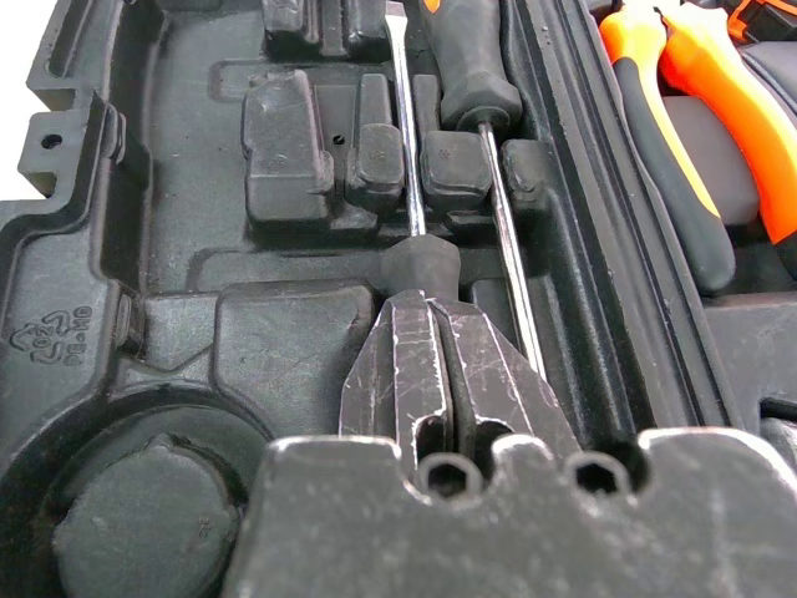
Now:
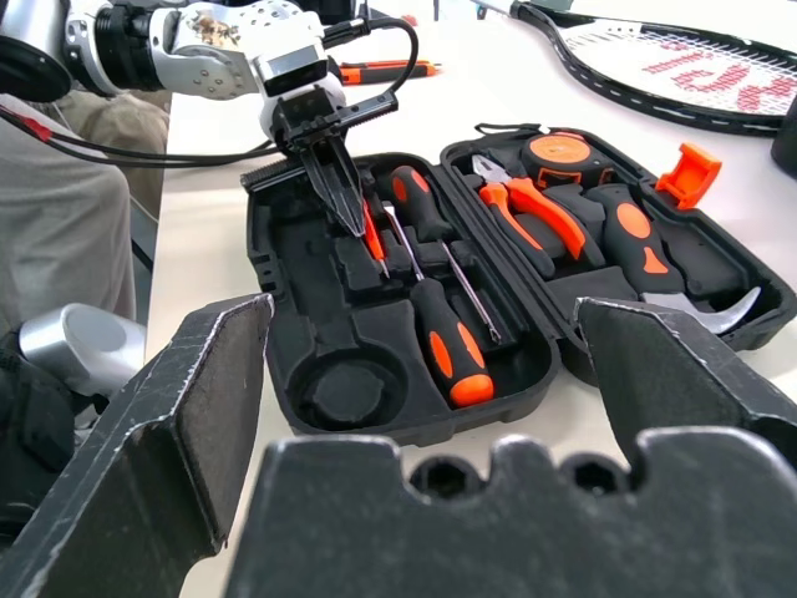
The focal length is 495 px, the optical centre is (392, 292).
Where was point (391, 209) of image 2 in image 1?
[400, 25]
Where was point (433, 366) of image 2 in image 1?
hidden
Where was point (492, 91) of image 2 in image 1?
out of view
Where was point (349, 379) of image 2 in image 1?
[163, 490]
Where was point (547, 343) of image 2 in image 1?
hidden
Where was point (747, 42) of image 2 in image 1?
out of view
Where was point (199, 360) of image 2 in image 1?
moved
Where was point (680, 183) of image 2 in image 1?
out of view
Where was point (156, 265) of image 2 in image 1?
out of view
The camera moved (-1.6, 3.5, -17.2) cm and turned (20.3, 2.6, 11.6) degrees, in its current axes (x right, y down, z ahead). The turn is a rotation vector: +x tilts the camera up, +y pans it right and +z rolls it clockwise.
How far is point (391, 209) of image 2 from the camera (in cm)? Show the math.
In image 1: (400, 25)
Lens distortion: small
With the camera's turn undone = (400, 25) rotated by (-20.3, -2.6, -11.6) degrees = (346, 226)
Disparity in x = 346 − 391 = -45 px
Pixels from centre = 346 − 392 = -46 px
Depth = (focal length × move right − pixels from centre × move ahead) / disparity = (495 × (-1.6) − (-46) × (-17.2)) / (-45) = (-792 − 791.2) / (-45) = -1583.2 / (-45) = 35.2 cm
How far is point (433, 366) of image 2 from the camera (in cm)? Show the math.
In image 1: hidden, so can't triangulate
Estimated depth ≈ 24.9 cm
